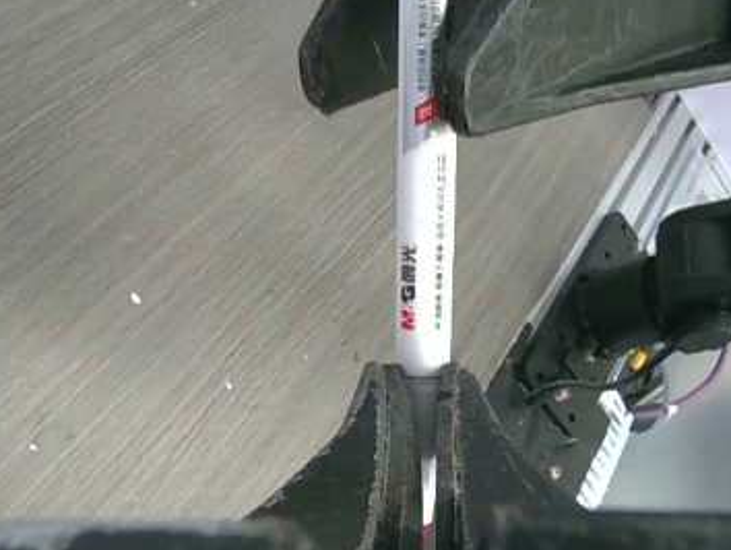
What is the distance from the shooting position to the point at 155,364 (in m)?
0.39

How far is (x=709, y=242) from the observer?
19.41 inches

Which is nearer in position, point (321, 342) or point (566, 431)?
point (321, 342)

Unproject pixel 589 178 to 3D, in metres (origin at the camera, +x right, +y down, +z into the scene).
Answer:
(0.186, -0.079, 0.657)

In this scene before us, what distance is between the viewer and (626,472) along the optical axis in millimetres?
589

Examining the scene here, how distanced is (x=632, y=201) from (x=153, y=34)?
1.411 ft

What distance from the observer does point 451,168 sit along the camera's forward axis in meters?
0.13

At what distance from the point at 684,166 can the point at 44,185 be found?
1.957 feet

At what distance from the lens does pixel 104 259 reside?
39.0 centimetres

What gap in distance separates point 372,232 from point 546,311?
0.521 feet

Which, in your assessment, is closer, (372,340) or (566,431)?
(372,340)

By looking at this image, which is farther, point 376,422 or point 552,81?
point 552,81

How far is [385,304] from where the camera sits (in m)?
0.49

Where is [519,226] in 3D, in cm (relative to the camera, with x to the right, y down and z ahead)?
(11.3, -3.5, 58.6)

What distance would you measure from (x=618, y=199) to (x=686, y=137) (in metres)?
0.16

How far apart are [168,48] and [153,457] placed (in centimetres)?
21.2

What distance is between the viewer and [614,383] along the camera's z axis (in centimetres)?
58.6

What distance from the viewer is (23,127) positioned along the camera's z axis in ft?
1.25

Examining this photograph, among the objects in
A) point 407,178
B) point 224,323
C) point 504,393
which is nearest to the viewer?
point 407,178

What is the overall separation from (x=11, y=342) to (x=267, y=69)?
212mm

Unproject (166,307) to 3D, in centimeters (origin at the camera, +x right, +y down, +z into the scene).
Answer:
(-9.5, 1.6, 40.2)

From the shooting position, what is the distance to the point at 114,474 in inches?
14.47

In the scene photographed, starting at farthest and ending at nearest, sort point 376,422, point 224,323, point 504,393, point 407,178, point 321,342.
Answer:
point 504,393
point 321,342
point 224,323
point 407,178
point 376,422
